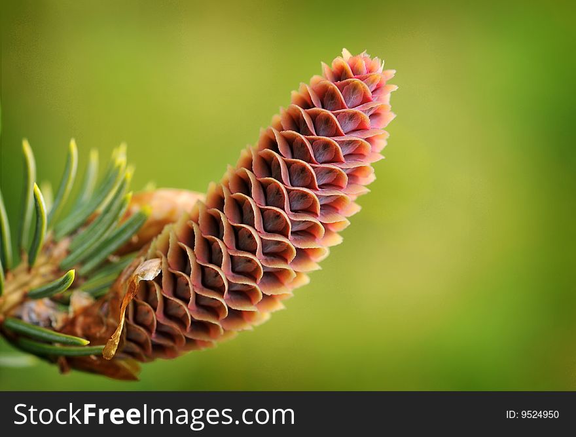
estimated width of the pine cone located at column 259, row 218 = 0.014 m.
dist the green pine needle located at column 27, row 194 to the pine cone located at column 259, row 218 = 0.034 m.
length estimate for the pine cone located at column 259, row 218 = 0.047 m.
